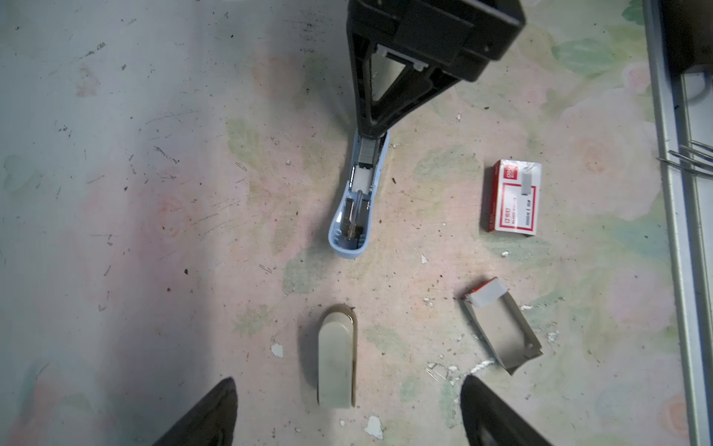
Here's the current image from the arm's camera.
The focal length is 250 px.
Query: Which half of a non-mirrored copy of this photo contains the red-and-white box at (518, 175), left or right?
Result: right
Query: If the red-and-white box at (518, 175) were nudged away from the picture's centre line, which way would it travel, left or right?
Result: right
